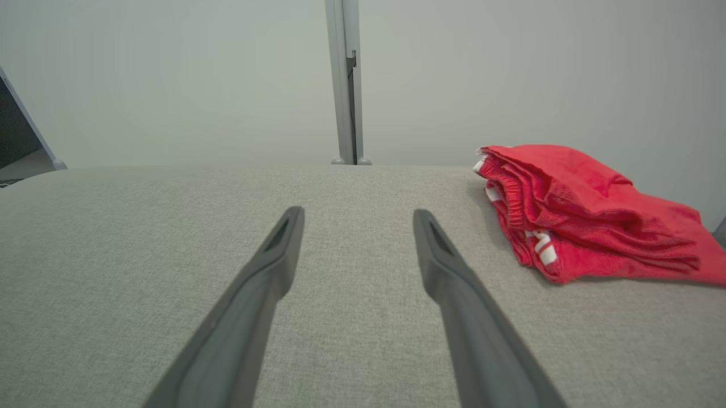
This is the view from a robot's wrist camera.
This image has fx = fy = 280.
Q1. Now find how far the garment located at (x=578, y=213) is from the point at (x=88, y=264). Answer in centimeters. Tell me briefly.
A1. 45.0 cm or so.

Q2. What is the direct line distance between the point at (x=67, y=145) and the point at (x=278, y=371), in centimeters? Tell me briefly.
A2. ~112.1 cm

Q3. How distant is the point at (x=297, y=326) from the point at (x=613, y=241), in centimeters? Tell me briefly.
A3. approx 26.3 cm

Q4. Distance from the point at (x=655, y=332) to the point at (x=603, y=249), in centimeters? Tell me briefly.
A4. approx 6.8 cm

Q5. i need the depth for the garment located at (x=578, y=213)
Answer in centimeters. Tell me briefly.
A5. 22.3 cm.

Q6. what depth is the point at (x=655, y=332) at
Answer in centimeters. Tell me briefly.
A6. Approximately 18.7 cm.

